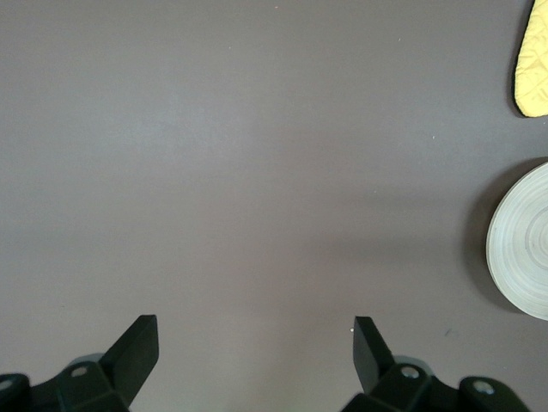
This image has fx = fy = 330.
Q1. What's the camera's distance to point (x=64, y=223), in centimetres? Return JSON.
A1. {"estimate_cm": 63.7}

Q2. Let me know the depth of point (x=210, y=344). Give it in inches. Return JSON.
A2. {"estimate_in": 26.0}

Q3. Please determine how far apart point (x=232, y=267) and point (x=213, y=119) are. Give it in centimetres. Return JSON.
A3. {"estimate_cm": 27.8}

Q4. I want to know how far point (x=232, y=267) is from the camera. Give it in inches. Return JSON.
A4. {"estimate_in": 25.1}

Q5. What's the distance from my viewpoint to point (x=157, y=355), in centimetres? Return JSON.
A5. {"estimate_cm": 15.2}

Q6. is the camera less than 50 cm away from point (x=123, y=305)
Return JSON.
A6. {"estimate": false}

